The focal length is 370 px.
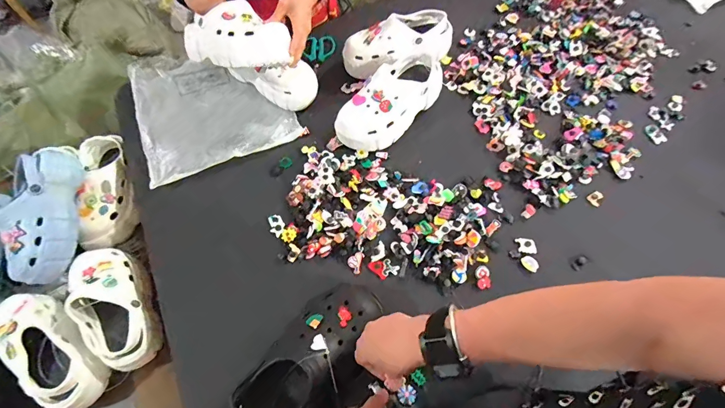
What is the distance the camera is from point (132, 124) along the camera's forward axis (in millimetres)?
819

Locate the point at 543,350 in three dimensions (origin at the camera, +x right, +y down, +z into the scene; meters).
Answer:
(0.172, 0.139, 0.352)

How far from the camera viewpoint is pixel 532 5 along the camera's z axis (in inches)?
37.95

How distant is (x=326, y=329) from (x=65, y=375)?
0.455 meters

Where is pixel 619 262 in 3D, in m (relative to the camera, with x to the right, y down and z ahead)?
(0.434, 0.099, 0.627)

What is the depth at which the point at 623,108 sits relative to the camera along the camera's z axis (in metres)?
0.793

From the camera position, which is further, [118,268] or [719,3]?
[719,3]

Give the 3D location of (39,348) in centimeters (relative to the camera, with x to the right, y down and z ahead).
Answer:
(-53.1, 23.8, 61.0)

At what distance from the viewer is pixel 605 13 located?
3.035ft

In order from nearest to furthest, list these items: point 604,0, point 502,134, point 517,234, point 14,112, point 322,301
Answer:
1. point 322,301
2. point 517,234
3. point 502,134
4. point 14,112
5. point 604,0

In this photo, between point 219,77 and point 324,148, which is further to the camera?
point 219,77

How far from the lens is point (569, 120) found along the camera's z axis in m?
0.779

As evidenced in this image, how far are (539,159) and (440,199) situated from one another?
0.731 feet

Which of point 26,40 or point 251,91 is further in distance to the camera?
point 26,40

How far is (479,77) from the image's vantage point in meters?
0.829

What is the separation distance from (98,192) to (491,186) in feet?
2.627

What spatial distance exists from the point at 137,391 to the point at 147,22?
1837mm

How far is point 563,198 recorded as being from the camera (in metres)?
0.691

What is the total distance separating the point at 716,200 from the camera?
2.257 feet

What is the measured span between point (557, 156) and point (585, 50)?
1.048 ft

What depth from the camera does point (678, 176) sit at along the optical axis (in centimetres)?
72.1

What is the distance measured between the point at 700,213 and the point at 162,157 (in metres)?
1.025

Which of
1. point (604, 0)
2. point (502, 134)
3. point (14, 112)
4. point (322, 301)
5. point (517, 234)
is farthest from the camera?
point (604, 0)
